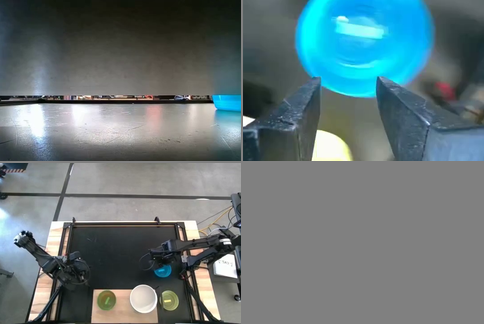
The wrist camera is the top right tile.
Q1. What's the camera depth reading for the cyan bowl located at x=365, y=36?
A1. 217 mm

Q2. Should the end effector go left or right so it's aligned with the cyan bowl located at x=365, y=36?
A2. right

